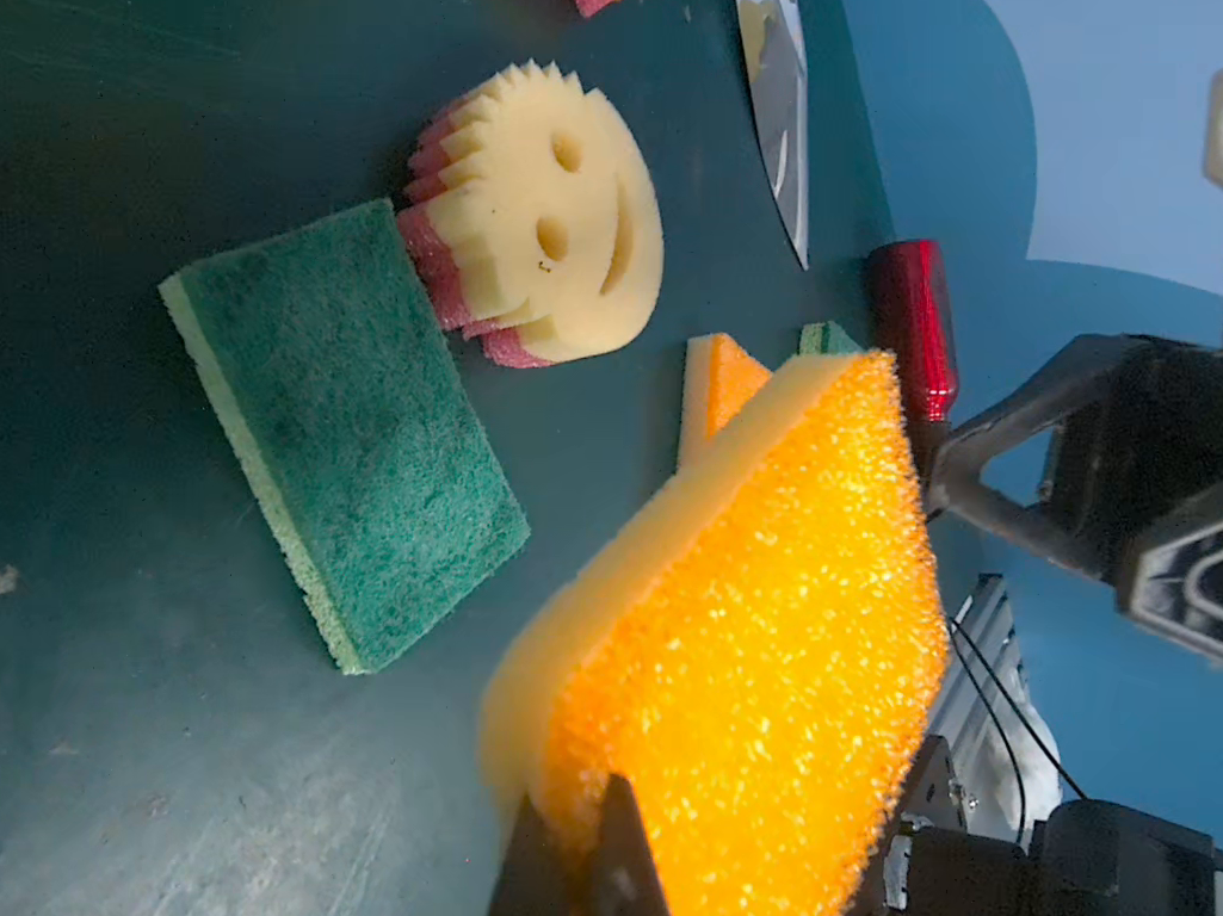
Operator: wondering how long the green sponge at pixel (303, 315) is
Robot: 11.2 centimeters
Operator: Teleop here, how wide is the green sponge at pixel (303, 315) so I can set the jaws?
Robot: 6.7 centimeters
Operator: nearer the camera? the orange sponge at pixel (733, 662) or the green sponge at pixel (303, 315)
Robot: the orange sponge
